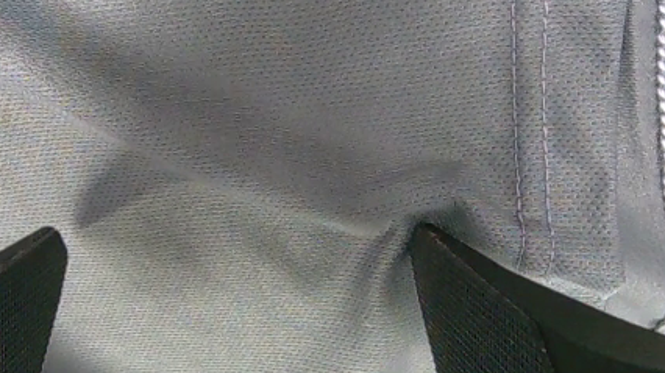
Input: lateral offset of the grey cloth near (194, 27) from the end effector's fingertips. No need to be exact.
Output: Left by 7 millimetres
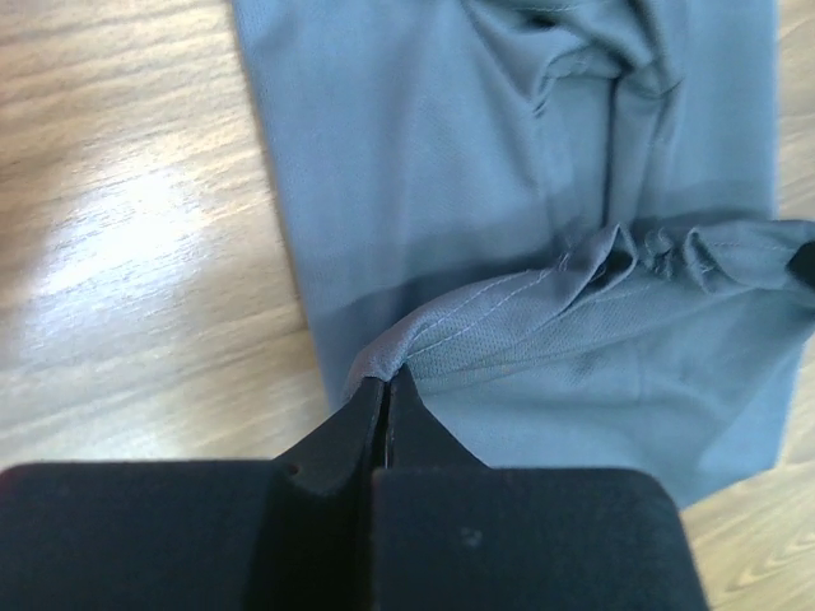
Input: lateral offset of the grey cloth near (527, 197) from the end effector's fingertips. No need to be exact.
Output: Right by 52 millimetres
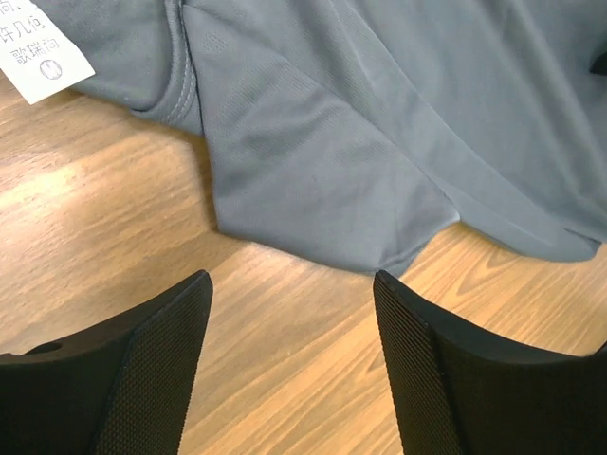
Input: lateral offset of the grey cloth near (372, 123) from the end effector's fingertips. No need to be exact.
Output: Right by 45 millimetres
